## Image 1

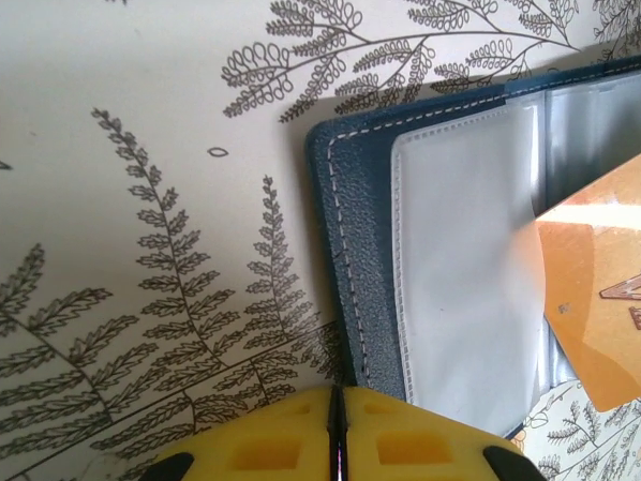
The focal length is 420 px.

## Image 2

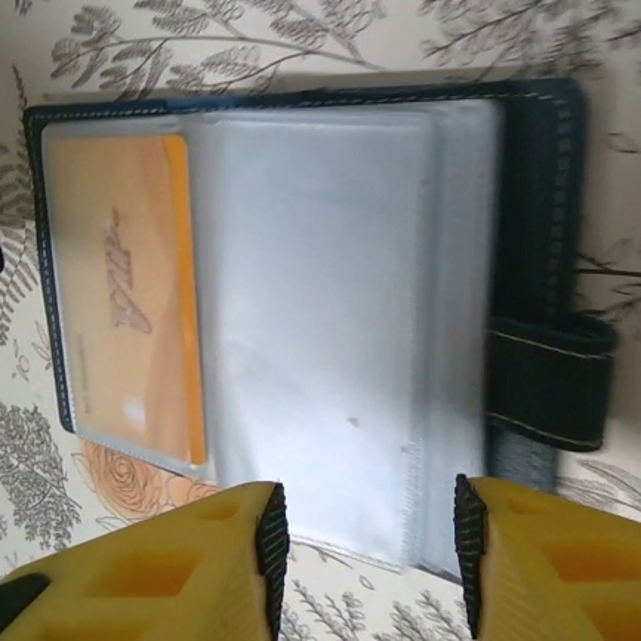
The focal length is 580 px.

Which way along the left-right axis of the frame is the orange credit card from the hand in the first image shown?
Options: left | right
right
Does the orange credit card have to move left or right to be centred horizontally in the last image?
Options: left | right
right
